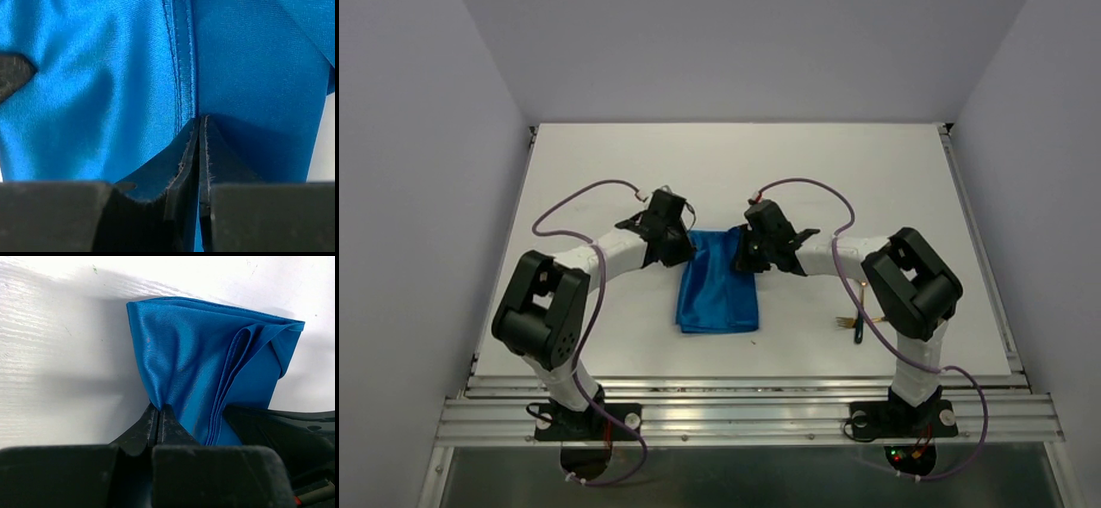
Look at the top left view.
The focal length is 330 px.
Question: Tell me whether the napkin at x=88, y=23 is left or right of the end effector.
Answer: left

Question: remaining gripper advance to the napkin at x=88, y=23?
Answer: 30 millimetres

